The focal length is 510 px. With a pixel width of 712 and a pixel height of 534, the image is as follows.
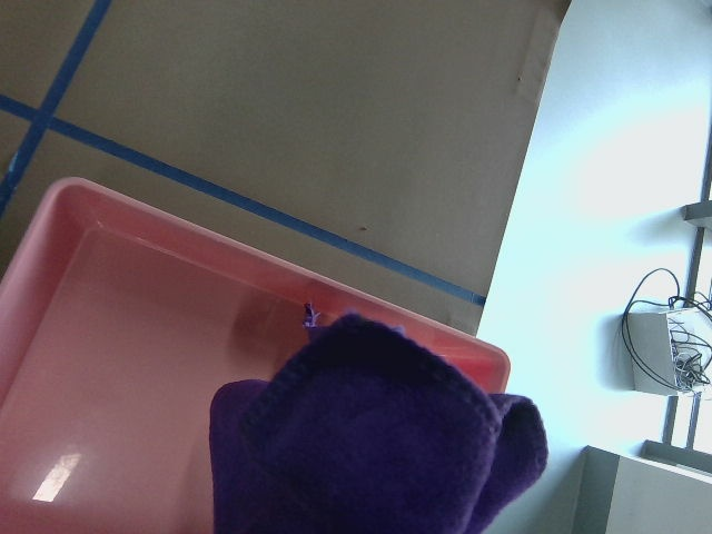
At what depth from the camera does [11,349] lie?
0.317 meters

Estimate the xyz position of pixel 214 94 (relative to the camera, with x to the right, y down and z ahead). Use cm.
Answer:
(-11.7, -14.1, 42.2)

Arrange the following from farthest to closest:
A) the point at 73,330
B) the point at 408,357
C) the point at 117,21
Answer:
the point at 117,21 > the point at 73,330 > the point at 408,357

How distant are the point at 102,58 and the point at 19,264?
199mm

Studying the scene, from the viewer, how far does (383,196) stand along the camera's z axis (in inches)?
18.56

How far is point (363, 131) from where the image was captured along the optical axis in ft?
1.538

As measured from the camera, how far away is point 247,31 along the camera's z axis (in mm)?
436

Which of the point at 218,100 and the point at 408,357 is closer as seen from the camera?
the point at 408,357

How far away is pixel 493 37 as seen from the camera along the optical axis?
53.1 centimetres

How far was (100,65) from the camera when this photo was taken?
1.282 feet

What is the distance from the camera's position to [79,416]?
1.196 feet

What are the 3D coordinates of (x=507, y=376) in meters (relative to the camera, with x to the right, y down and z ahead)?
(0.116, 0.086, 0.398)

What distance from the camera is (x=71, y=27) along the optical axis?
0.385m

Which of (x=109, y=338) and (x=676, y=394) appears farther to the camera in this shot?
(x=676, y=394)

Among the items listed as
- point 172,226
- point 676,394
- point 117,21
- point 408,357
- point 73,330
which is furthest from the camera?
point 676,394

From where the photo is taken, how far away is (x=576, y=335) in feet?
5.523

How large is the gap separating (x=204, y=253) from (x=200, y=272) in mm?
29

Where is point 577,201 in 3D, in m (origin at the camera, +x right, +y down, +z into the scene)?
(0.738, -0.212, 1.722)

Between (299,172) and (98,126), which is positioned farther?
(299,172)

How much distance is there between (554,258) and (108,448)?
1.543 m

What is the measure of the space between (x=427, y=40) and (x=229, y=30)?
191mm

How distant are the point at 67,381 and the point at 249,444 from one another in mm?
280

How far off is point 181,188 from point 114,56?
112 mm
